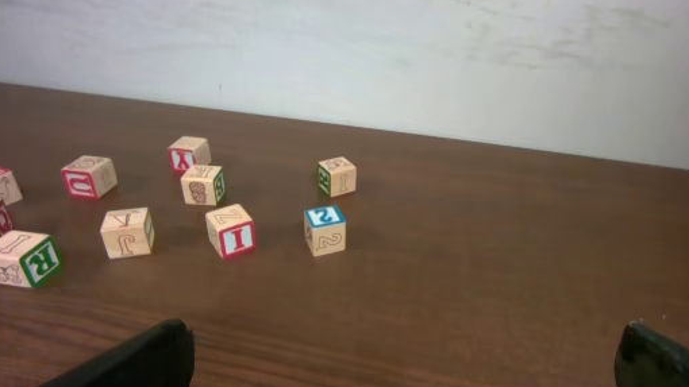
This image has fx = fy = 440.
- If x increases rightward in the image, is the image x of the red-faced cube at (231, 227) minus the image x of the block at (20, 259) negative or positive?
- positive
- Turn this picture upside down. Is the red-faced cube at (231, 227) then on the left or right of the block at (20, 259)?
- left
